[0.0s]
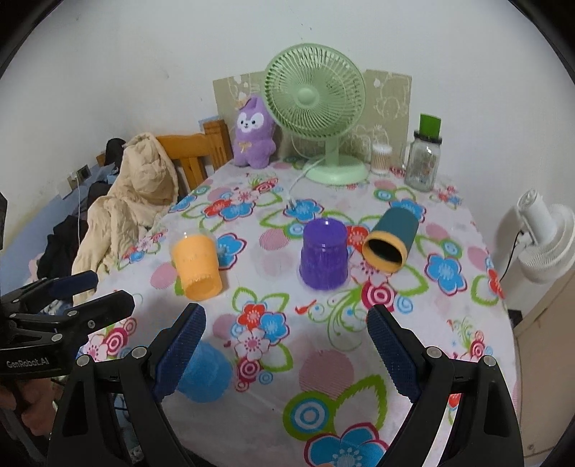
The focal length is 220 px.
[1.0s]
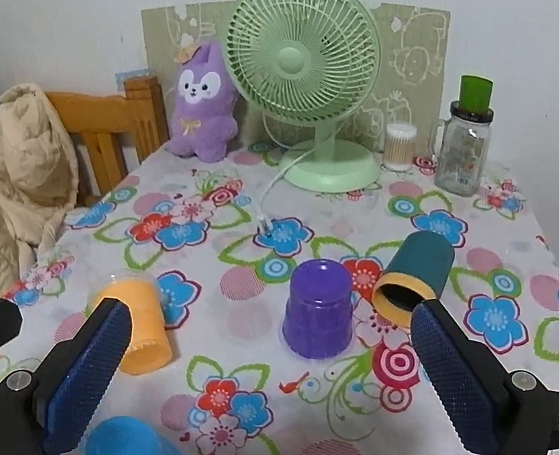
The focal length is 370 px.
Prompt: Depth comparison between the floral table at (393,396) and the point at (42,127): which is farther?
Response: the point at (42,127)

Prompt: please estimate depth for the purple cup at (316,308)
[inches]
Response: 11.5in

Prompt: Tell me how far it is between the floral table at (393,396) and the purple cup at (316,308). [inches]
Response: 4.4in

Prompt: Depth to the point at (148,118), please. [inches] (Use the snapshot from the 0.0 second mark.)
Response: 27.0in

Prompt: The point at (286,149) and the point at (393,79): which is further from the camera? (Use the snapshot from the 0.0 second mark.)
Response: the point at (286,149)

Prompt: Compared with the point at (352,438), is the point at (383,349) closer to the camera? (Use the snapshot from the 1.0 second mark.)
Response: no

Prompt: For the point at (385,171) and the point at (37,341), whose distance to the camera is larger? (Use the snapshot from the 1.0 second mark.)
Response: the point at (385,171)

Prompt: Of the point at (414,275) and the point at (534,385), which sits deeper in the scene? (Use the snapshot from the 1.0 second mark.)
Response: the point at (414,275)

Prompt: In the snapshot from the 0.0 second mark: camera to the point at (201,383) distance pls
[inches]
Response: 6.2in

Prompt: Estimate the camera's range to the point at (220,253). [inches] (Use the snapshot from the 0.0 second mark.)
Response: 14.2in

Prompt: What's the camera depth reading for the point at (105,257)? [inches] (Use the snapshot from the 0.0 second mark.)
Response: 18.2in

